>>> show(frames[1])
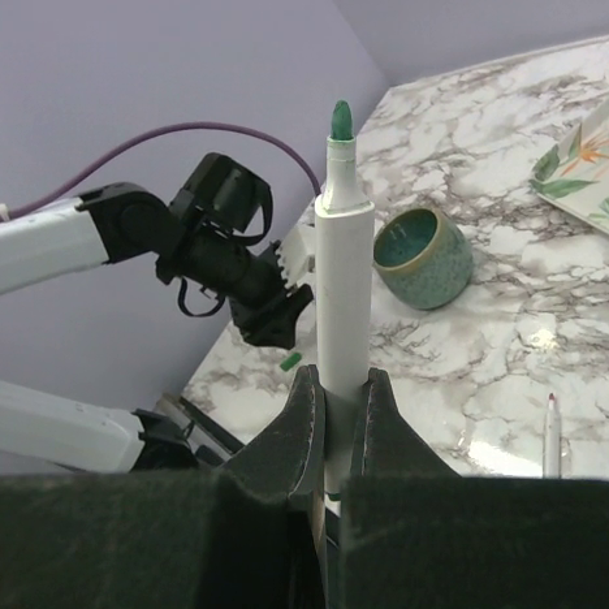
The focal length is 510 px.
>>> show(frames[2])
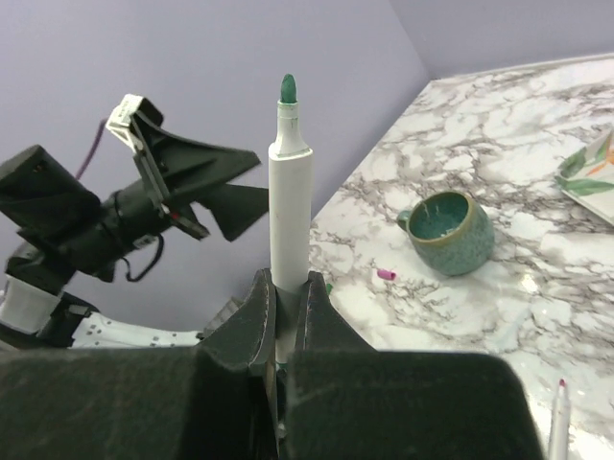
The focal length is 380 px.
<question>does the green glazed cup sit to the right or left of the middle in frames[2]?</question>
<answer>right</answer>
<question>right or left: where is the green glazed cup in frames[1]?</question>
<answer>right</answer>
